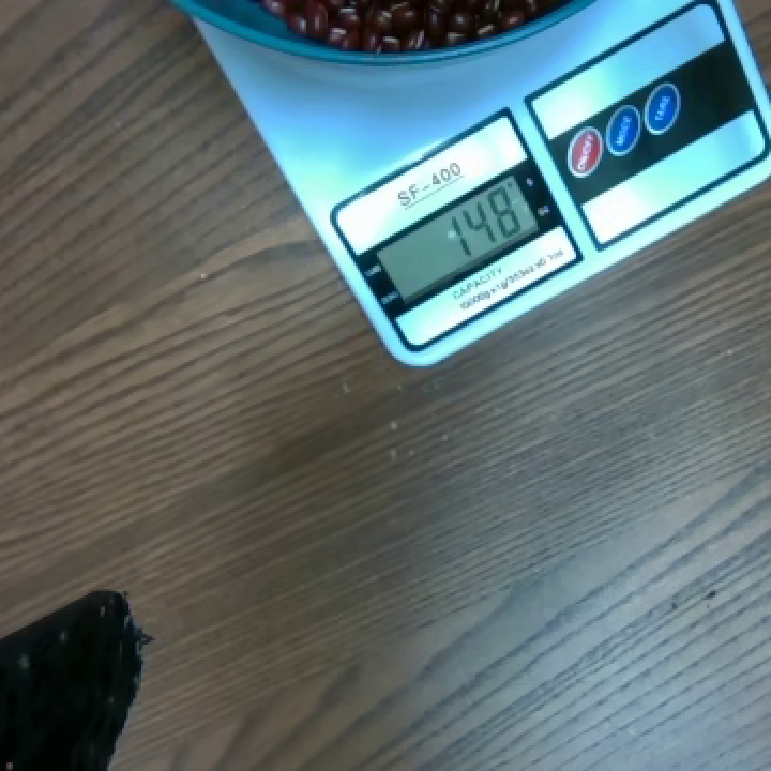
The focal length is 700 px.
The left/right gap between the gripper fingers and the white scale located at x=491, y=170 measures 0.004m to the right.
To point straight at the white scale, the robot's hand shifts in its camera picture up.
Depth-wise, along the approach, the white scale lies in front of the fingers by 0.167m.
